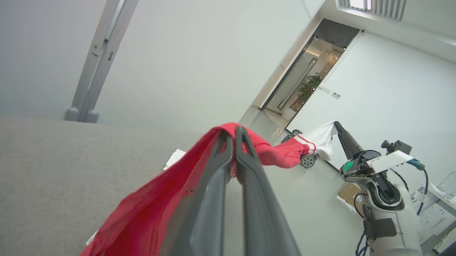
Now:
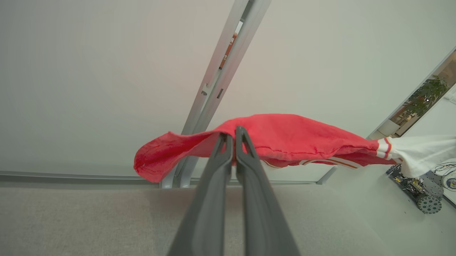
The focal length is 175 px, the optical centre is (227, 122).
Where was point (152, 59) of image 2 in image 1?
[40, 19]
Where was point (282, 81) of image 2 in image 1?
[166, 50]
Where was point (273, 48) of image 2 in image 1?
[152, 22]
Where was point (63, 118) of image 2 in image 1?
out of view
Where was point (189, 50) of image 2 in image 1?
[75, 14]
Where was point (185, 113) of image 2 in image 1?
[79, 72]
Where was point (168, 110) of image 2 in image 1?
[60, 67]
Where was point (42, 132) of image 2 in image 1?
out of view
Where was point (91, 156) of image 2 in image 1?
out of view
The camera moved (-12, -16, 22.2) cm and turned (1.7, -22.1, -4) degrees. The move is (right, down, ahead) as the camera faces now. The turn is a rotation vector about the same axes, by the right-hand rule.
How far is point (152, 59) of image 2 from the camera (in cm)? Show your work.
Same point in image 1: (40, 19)
Lens distortion: too large to triangulate
Estimated depth ≈ 41.2 cm
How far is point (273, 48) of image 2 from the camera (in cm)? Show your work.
Same point in image 1: (152, 22)
Lens distortion: small
Without the rotation = (152, 22) rotated by (-1.7, 22.1, 4) degrees = (230, 34)
Parallax in x = 230 - 273 = -43 px
Pixels from centre = 230 - 227 = 3 px
Depth = (focal length * move right - pixels from centre * move ahead) / parallax = (175 * (-12) - 3 * 22.2) / (-43) = (-2100 - 66.6) / (-43) = -2166.6 / (-43) = 50.4 cm
